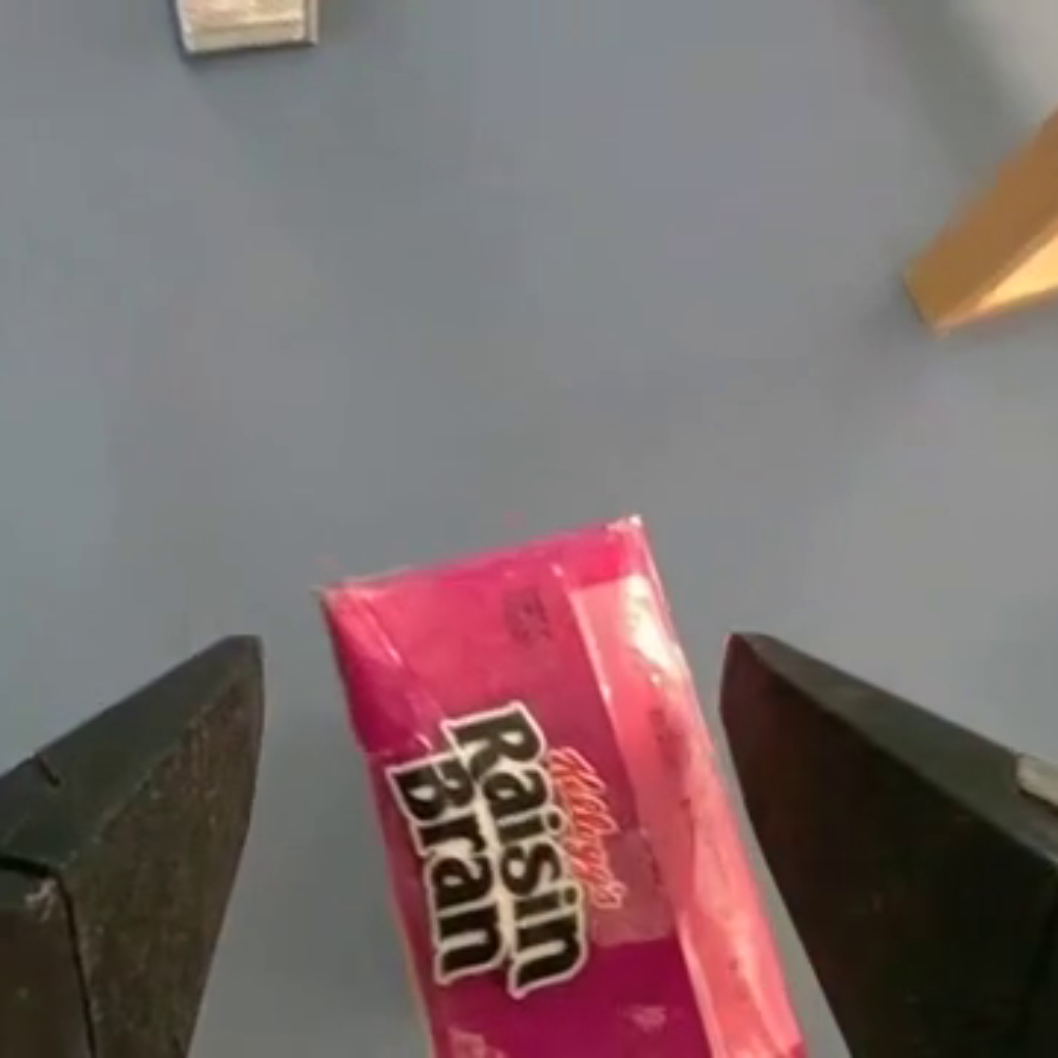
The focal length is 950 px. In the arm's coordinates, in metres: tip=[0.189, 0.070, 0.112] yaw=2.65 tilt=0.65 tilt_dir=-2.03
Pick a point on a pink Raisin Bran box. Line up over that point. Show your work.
Pink Raisin Bran box: pixel (565, 777)
Going straight down, the gripper lands at: (504, 690)
Error right in the image: about 0.007 m
Error up in the image: about -0.011 m
Image right, in the arm's axes = (cos(yaw), sin(yaw)) = (cos(2.65), sin(2.65)) = (-0.882, 0.472)
Image up, in the arm's axes = (-sin(yaw), cos(yaw)) = (-0.472, -0.882)
Move = error right * image right + error up * image up = 0.007 * (-0.882, 0.472) + (-0.011) * (-0.472, -0.882) = (-0.001, 0.013) m
New position = tip + move = (0.189, 0.070) + (-0.001, 0.013) = (0.188, 0.083) m
Distance to move = sqrt((-0.001)^2 + 0.013^2) = 0.013 m
Already lined up (within 0.02 m)? 0.013 < 0.02, so yes
